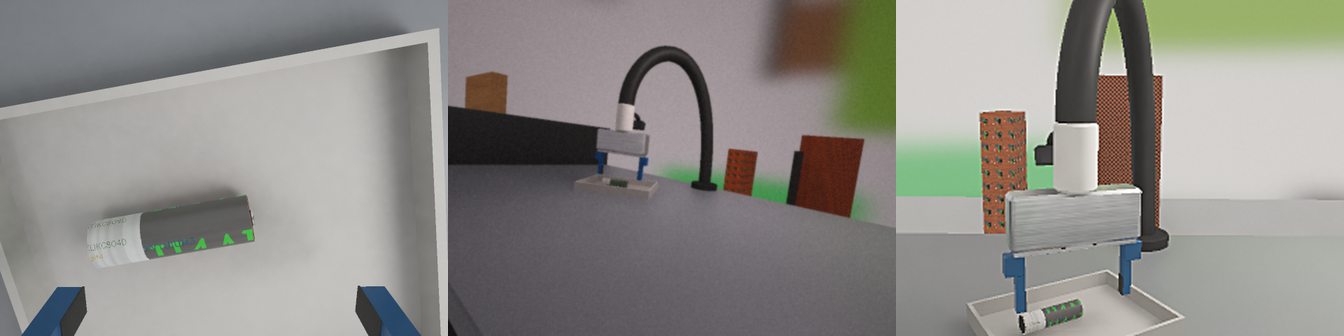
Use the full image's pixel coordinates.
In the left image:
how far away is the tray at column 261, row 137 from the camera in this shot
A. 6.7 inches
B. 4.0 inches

A

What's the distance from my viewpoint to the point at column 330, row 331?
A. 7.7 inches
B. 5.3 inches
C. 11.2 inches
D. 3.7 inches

A

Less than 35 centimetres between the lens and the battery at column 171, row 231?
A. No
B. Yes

B

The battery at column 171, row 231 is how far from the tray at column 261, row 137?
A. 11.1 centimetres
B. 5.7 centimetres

B

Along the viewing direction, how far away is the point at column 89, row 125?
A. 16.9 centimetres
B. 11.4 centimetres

A

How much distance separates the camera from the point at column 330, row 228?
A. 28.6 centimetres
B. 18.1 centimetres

B

